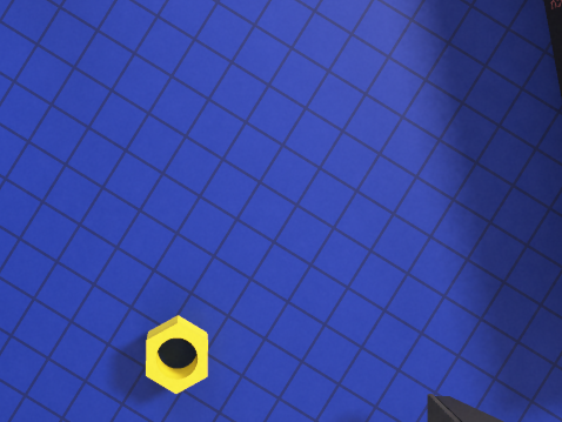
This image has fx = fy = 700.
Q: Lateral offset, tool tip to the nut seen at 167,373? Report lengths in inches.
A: left: 0.1 inches
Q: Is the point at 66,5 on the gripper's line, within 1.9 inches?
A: no
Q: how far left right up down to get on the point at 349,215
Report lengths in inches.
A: right: 1.4 inches, up: 1.6 inches
